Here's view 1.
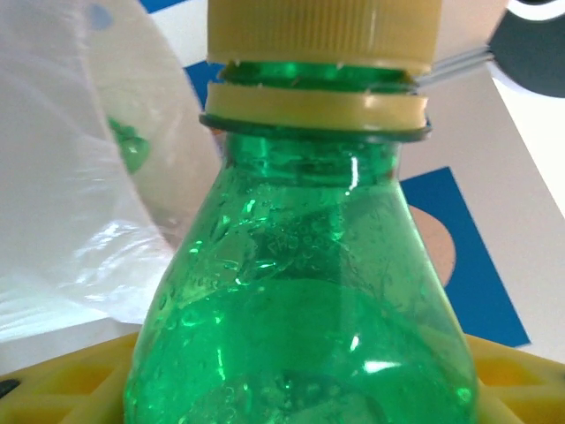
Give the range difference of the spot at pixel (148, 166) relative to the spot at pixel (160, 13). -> Just about -11.2 centimeters.
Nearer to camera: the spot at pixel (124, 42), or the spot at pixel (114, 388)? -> It looks like the spot at pixel (114, 388) is nearer.
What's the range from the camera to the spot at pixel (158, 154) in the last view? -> The spot at pixel (158, 154) in the last view sits about 41.5 centimeters away.
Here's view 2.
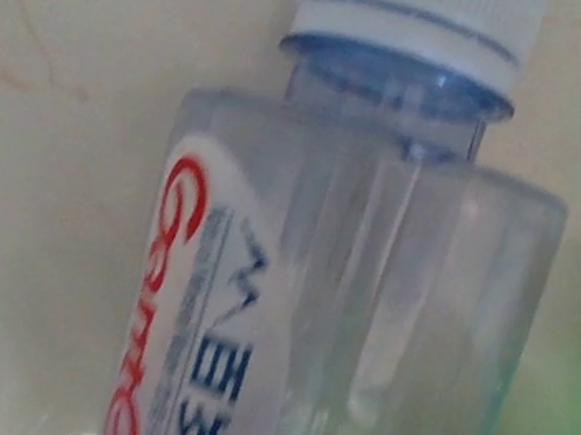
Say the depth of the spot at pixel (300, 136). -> I'd say 7.4 centimeters.
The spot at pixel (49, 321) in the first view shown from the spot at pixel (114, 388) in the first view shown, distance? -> Roughly 22.9 centimeters.
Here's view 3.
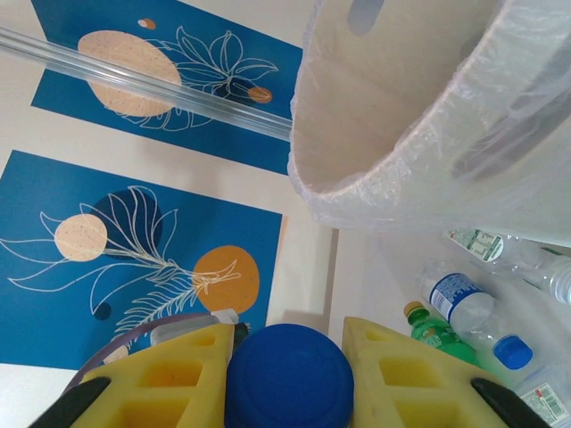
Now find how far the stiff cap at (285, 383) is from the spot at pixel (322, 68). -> Roughly 31.4 centimeters.
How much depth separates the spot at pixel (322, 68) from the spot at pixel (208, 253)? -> The spot at pixel (208, 253) sits 48.7 centimeters further back.
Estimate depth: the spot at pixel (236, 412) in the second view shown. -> Around 7.1 centimeters.
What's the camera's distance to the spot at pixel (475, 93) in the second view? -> Around 8.4 centimeters.
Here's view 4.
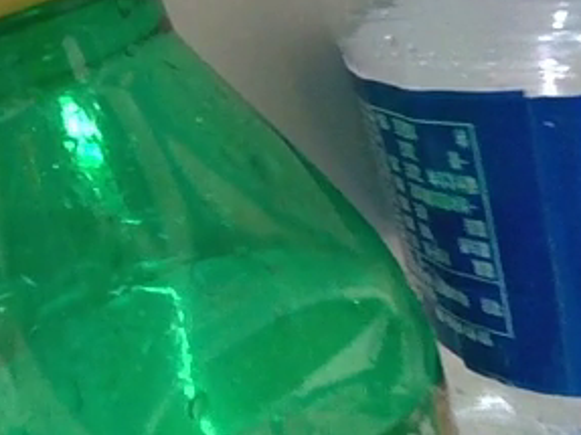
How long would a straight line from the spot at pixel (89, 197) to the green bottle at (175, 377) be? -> Just about 1.6 centimeters.
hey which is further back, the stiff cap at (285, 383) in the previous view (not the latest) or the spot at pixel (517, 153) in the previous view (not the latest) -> That's the spot at pixel (517, 153) in the previous view (not the latest).
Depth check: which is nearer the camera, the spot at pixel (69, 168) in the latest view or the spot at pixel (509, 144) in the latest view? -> The spot at pixel (69, 168) in the latest view is closest.
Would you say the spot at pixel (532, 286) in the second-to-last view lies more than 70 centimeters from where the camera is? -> no
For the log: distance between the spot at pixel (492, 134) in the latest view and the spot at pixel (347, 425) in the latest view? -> About 3.5 centimeters.
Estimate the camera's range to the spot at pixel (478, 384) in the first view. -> About 6.1 centimeters.
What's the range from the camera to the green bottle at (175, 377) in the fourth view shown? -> The green bottle at (175, 377) in the fourth view shown sits about 6.5 centimeters away.
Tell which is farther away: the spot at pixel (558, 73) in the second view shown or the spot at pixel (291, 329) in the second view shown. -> Probably the spot at pixel (558, 73) in the second view shown.
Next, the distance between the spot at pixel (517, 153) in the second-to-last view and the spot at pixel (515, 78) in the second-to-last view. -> Somewhere around 3.9 centimeters.
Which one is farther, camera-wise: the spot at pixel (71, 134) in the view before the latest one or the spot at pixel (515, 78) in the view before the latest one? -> The farther one is the spot at pixel (71, 134) in the view before the latest one.
